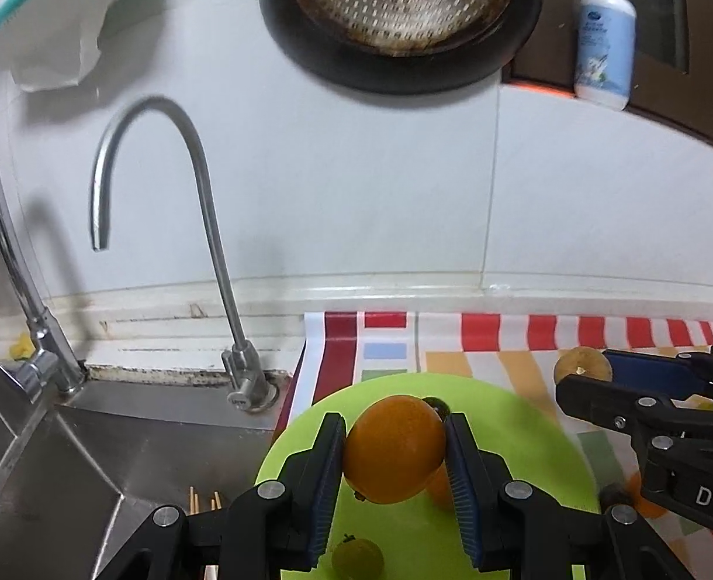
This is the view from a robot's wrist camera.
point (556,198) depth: 0.301 m
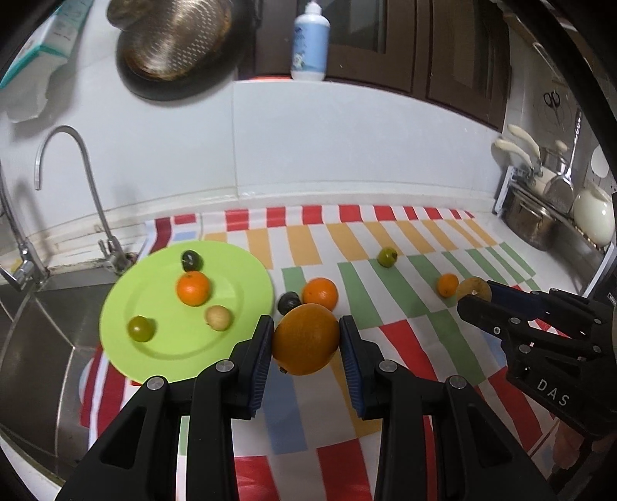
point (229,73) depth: 0.260 m
